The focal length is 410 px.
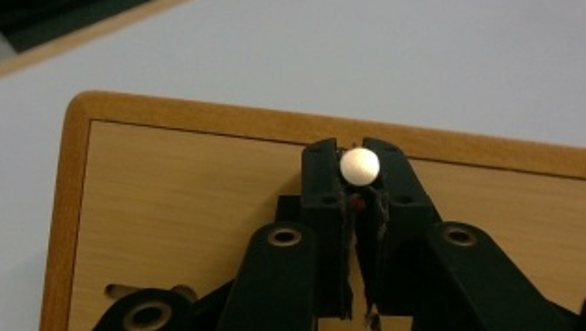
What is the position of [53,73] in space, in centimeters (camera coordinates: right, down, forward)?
(-17.2, -6.6, 29.6)

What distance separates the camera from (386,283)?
0.075 m

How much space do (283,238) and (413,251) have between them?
24 mm

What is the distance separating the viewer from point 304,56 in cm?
30.1

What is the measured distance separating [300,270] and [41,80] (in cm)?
29.9

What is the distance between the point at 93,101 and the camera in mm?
105

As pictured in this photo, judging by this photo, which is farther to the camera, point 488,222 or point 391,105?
point 391,105

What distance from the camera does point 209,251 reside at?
102 mm

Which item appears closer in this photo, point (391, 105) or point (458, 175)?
point (458, 175)

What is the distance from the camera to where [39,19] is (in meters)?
1.526

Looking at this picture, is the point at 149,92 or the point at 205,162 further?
the point at 149,92

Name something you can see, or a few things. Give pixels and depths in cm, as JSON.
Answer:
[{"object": "wooden board", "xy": [185, 207], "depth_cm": 10.3}, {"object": "small white knob", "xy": [359, 164], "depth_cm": 8.1}]

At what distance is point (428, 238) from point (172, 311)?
43 millimetres

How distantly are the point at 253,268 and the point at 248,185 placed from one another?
4.0 centimetres

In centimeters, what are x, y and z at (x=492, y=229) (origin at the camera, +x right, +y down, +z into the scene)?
(4.9, 1.6, 9.7)

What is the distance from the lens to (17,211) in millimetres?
217

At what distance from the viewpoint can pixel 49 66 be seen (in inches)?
11.90

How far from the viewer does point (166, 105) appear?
4.08 inches
